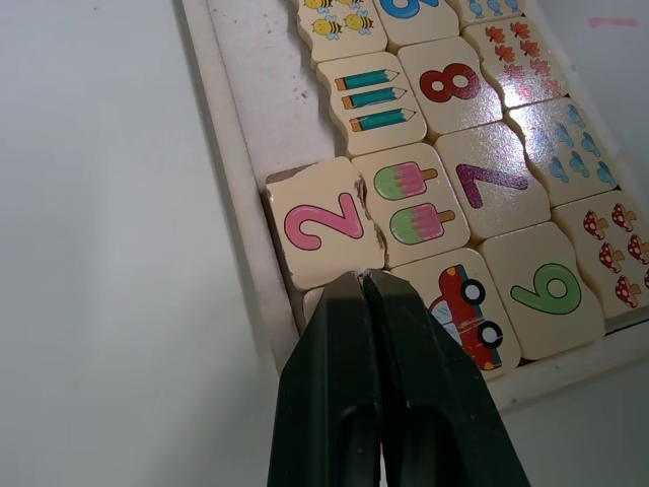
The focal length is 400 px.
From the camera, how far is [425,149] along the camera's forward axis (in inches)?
4.91

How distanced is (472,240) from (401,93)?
0.053 metres

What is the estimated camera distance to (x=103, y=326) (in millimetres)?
104

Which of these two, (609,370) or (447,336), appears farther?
(609,370)

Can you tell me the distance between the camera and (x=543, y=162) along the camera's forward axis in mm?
128

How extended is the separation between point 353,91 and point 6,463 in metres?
0.136

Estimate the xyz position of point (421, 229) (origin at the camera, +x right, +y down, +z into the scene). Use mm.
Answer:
(28, -4, 117)

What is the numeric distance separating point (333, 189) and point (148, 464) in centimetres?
8.6

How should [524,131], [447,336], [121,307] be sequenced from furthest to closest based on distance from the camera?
[524,131], [121,307], [447,336]

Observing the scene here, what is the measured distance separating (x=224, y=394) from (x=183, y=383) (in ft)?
0.036

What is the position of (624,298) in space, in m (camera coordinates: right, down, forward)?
(0.089, 0.017, 0.118)

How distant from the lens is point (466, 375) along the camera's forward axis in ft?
0.213

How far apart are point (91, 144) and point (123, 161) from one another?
11 mm

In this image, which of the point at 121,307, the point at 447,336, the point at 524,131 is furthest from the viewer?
the point at 524,131

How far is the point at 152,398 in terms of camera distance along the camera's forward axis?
10.0cm

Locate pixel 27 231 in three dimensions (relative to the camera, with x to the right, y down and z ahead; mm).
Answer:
(-82, -3, 108)

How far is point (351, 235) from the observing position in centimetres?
11.4

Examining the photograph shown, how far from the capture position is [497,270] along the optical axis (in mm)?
116

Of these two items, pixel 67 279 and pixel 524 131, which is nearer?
pixel 67 279

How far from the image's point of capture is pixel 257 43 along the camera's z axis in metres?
0.134

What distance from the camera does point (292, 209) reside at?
11.4 cm

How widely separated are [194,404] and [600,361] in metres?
0.114

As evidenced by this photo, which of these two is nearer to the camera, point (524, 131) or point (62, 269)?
point (62, 269)
